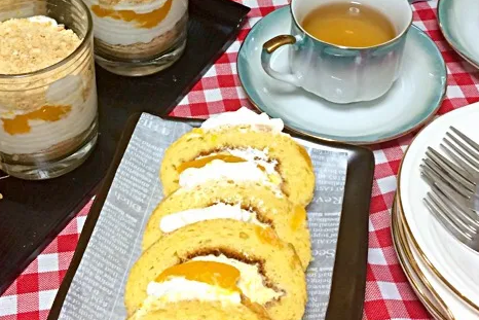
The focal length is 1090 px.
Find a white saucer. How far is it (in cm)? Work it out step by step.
Pixel: (345, 116)
Endpoints: (241, 81), (440, 102)
Apparent size = √((440 - 241)² + (102 - 81)²) = 200 px
Actual size ≈ 12.5 cm
Depth = focal length × actual size / apparent size = 1090 × 12.5 / 200 = 68.1 cm
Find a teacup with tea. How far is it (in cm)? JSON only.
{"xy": [342, 38], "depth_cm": 68.7}
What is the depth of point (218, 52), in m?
0.733
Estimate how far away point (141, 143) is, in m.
0.644
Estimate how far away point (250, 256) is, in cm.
55.1
